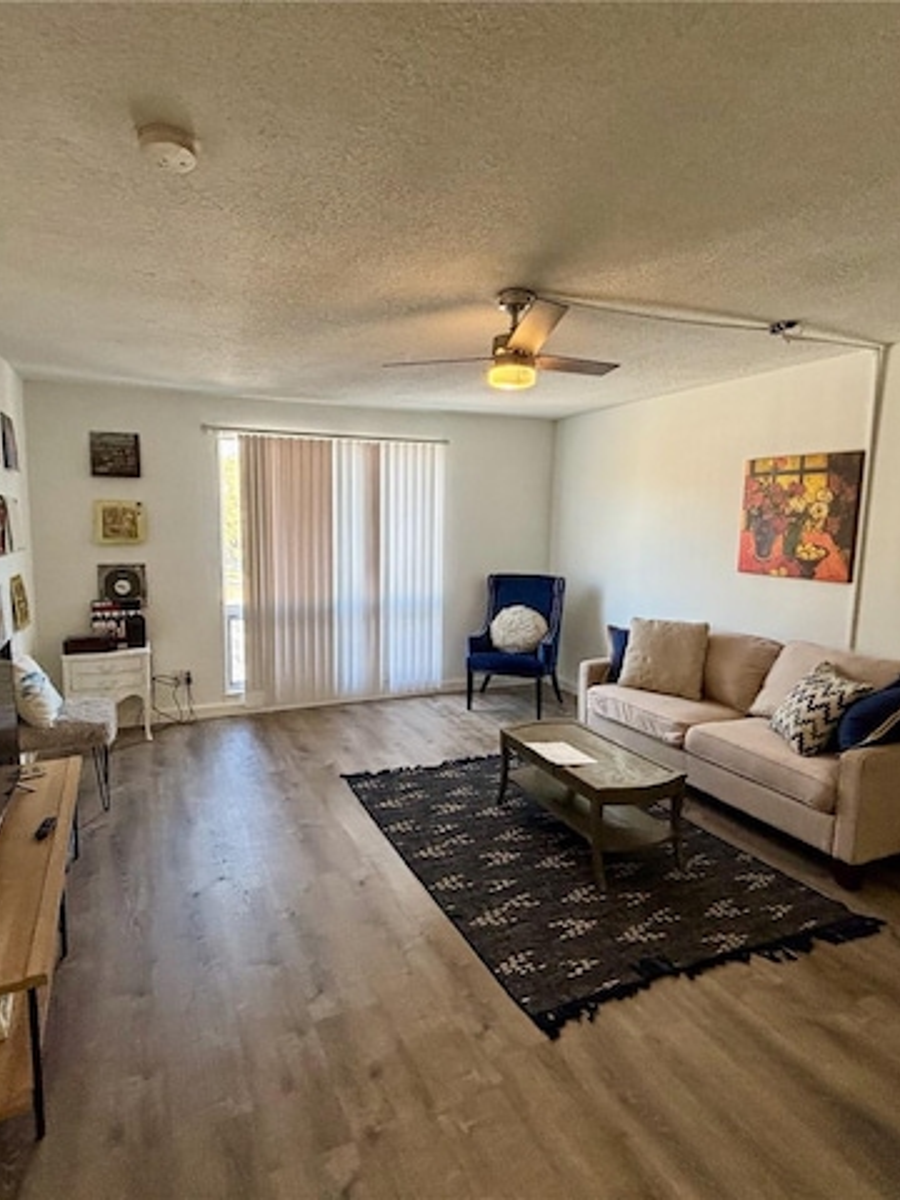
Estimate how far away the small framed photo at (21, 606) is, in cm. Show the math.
Edge pixels: (17, 574), (22, 630)
Physical size ≈ 32.3 cm
Size in pixels = √((22 − 17)² + (630 − 574)²) = 56 px
Focal length ≈ 660 px
Depth = focal length × physical size ÷ size in pixels = 660 × 32.3 ÷ 56 = 380.7 cm
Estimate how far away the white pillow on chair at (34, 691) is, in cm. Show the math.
Edge pixels: (27, 654), (36, 728)
Physical size ≈ 34.3 cm
Size in pixels = √((36 − 27)² + (728 − 654)²) = 75 px
Depth = focal length × physical size ÷ size in pixels = 660 × 34.3 ÷ 75 = 301.8 cm
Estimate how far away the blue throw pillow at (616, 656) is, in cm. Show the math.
Edge pixels: (616, 625), (616, 682)
Physical size ≈ 37.9 cm
Size in pixels = 682 − 625 = 57 px
Depth = focal length × physical size ÷ size in pixels = 660 × 37.9 ÷ 57 = 438.8 cm
